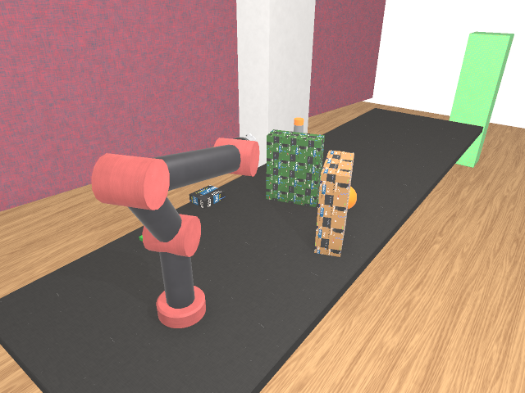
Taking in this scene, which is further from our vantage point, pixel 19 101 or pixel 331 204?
pixel 19 101

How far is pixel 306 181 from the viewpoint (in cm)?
114.4

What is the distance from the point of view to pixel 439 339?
68.40 inches

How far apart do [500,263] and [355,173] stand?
1403 mm

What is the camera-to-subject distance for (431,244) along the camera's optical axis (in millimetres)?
2392

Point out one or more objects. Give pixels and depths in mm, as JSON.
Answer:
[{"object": "box", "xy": [294, 167], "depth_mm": 1138}]

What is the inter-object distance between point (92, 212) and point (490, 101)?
320.2cm

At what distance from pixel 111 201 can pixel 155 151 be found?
301.2 centimetres

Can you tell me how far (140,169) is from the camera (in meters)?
0.514

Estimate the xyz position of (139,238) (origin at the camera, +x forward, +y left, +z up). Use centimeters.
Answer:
(101.2, 31.9, -11.0)

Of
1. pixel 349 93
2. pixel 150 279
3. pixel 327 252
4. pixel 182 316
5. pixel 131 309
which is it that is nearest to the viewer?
pixel 182 316

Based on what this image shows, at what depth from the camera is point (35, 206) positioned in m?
2.785

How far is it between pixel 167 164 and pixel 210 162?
4.09 inches

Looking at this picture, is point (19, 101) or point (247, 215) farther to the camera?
point (19, 101)

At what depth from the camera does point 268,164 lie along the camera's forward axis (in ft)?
3.810

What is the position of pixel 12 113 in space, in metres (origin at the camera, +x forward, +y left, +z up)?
(2.572, 1.649, 0.550)

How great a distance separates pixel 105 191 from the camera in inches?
20.66

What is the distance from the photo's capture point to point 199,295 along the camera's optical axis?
0.780 m
